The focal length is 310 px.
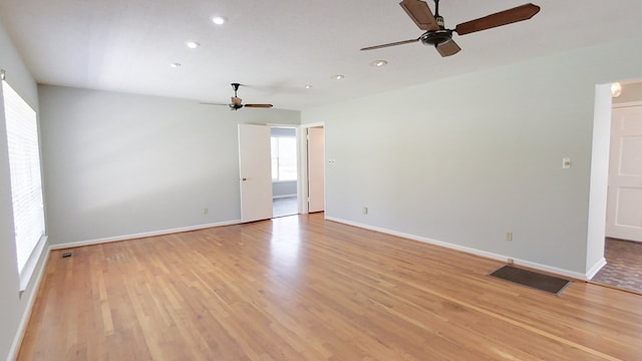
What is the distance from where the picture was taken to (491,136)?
12.9 ft

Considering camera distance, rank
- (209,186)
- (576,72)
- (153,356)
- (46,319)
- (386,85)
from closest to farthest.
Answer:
1. (153,356)
2. (46,319)
3. (576,72)
4. (386,85)
5. (209,186)

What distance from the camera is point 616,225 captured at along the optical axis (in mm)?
4812

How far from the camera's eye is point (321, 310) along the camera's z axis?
2.74 metres

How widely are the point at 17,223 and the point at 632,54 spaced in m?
5.80

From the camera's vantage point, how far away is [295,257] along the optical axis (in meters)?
4.18

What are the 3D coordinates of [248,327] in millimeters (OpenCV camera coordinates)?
(-588, 1188, 2492)

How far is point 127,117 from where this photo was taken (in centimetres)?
507

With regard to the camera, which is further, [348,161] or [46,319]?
[348,161]

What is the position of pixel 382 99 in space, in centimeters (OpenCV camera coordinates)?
(105, -138, 526)

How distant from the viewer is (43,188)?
4348mm

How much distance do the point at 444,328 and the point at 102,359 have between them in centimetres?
249

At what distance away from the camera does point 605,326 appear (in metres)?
2.41

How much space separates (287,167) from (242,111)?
169 inches

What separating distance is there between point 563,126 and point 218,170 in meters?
5.39

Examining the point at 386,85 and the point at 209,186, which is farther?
the point at 209,186

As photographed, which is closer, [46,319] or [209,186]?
[46,319]

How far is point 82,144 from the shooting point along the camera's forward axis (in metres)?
4.73

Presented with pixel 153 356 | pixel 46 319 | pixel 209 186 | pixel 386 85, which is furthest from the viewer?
pixel 209 186

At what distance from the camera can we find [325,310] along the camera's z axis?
2.74 metres

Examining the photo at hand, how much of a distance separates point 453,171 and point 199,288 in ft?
11.7

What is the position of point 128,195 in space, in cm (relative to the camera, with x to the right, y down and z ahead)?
(-320, 24, 514)

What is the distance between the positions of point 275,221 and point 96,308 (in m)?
3.89
